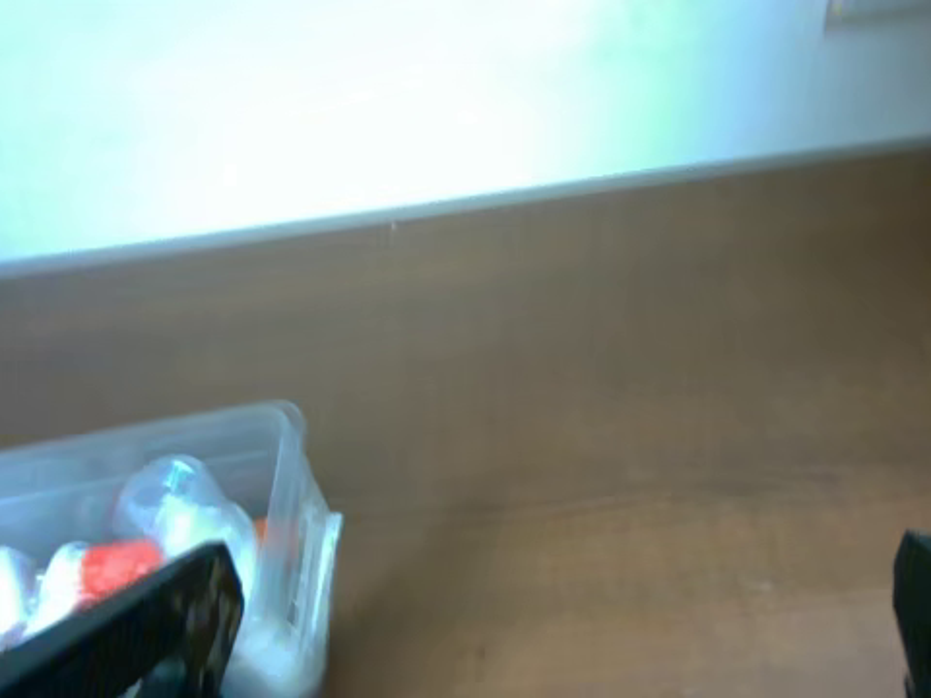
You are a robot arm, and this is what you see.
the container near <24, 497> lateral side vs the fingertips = left
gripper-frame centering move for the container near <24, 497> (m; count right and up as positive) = (-0.299, -0.156)
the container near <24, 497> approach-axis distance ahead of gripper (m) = 0.216
